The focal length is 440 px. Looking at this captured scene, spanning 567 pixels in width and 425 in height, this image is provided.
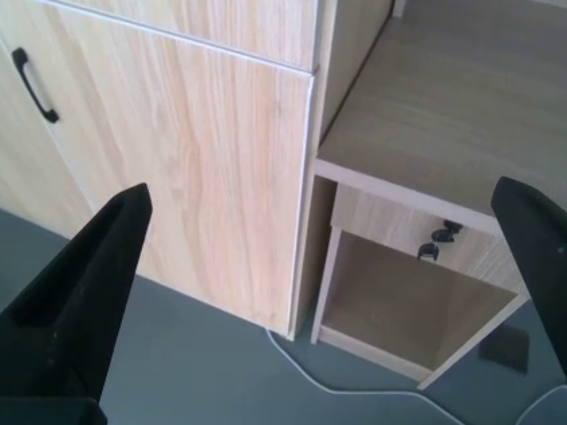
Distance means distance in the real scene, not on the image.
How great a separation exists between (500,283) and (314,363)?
2.015ft

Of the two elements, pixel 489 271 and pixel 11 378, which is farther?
pixel 489 271

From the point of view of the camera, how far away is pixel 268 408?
3.396ft

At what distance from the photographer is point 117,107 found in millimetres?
595

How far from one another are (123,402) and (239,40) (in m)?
0.944

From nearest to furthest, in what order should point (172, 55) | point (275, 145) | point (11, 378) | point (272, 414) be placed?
1. point (11, 378)
2. point (172, 55)
3. point (275, 145)
4. point (272, 414)

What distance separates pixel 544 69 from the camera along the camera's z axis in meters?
0.620

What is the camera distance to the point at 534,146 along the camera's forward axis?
1.758 ft

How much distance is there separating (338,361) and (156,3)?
911 mm

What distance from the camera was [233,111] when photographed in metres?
0.512

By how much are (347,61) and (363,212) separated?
0.620 ft

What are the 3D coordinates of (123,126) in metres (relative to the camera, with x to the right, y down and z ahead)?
(-0.227, -0.122, 0.627)

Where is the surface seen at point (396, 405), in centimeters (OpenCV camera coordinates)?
(26.5, 45.4, 103.1)

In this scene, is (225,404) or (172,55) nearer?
(172,55)

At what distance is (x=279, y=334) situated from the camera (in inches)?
40.21

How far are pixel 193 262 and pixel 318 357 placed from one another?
16.59 inches

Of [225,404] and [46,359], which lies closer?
[46,359]

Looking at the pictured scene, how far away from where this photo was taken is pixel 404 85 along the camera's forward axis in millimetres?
594

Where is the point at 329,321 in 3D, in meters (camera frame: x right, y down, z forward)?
(0.103, 0.247, 0.994)

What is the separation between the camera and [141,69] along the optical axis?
0.517 meters

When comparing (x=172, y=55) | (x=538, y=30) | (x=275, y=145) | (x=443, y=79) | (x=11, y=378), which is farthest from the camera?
(x=538, y=30)

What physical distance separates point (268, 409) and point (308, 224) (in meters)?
0.593

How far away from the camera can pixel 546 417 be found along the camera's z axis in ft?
3.345
